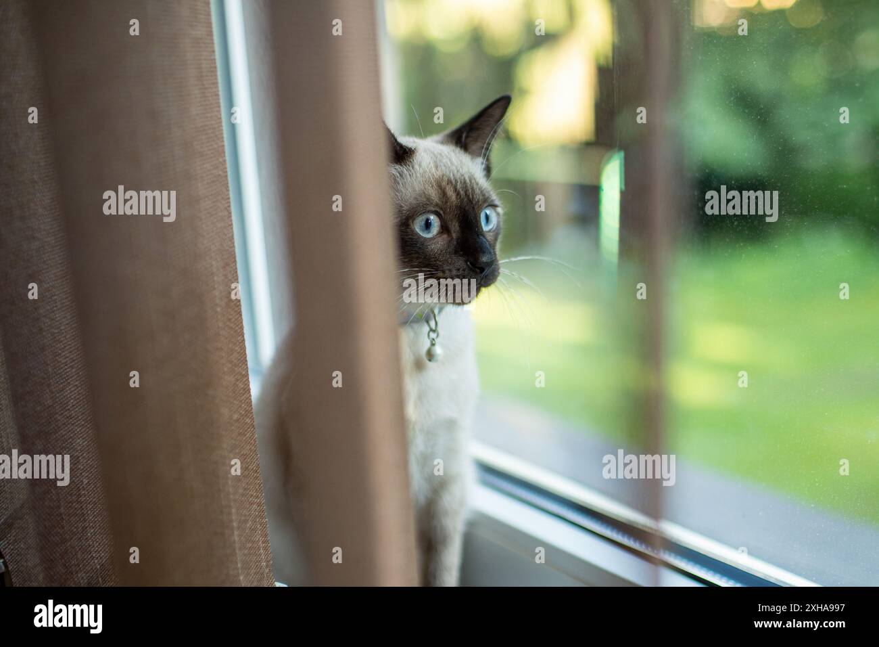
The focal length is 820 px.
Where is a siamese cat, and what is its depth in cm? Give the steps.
Position in the image: (428, 338)
Opposite edges: (295, 581), (491, 102)
Apparent size = sqrt((491 - 295)**2 + (581 - 102)**2) = 518 px
Real size ~ 31.0 cm
Distance from the camera = focal length * real size / apparent size = 820 * 31.0 / 518 = 49.1 cm
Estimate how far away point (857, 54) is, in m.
0.406
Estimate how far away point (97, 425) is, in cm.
42.7
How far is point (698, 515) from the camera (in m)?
0.470
